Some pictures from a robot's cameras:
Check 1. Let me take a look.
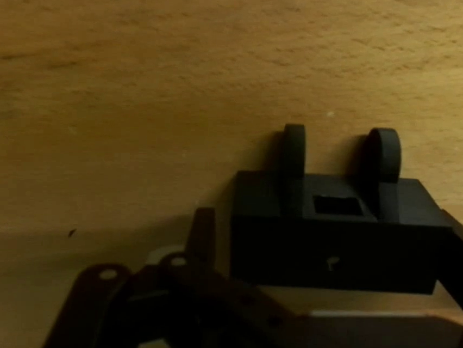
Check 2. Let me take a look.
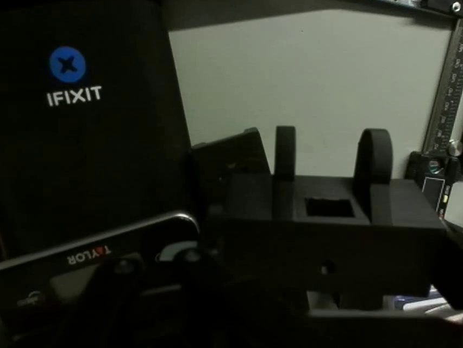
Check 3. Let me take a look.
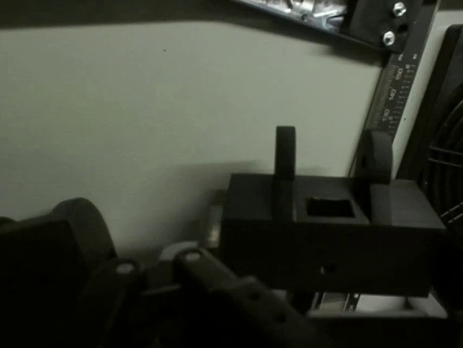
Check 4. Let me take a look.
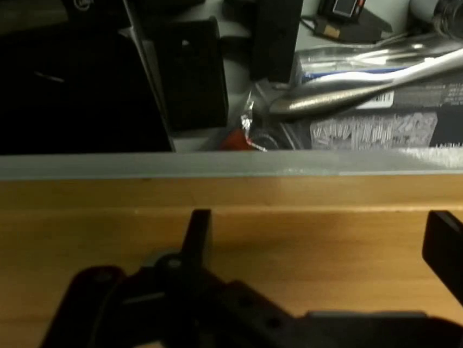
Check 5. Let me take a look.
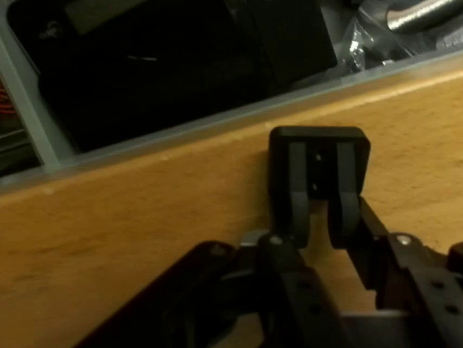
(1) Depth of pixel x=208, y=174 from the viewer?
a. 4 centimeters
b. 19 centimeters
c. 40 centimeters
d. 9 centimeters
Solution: b. 19 centimeters
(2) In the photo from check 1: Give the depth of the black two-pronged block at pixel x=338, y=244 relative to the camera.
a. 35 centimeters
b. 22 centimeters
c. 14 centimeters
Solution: c. 14 centimeters
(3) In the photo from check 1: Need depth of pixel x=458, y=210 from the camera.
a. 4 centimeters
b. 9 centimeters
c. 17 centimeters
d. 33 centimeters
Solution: c. 17 centimeters
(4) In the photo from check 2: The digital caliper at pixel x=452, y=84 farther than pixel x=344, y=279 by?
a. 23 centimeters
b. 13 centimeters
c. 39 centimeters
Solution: b. 13 centimeters
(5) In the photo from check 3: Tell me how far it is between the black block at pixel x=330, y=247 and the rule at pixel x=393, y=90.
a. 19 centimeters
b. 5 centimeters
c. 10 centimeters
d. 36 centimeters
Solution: c. 10 centimeters
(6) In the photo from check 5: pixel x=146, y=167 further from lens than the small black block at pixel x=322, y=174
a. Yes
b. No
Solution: a. Yes
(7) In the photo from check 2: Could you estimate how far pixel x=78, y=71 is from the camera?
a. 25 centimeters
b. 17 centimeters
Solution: a. 25 centimeters
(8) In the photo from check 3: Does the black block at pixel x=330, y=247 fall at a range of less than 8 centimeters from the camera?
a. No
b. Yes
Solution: a. No
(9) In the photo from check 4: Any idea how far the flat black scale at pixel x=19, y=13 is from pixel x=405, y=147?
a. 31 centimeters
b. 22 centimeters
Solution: a. 31 centimeters
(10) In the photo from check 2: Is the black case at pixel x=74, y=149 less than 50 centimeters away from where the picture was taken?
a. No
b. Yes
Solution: b. Yes
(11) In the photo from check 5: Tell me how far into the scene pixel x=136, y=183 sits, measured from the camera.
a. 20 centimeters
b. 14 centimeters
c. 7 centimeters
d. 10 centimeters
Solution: a. 20 centimeters
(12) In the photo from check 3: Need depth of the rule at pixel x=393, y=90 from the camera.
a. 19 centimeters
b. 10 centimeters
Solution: a. 19 centimeters
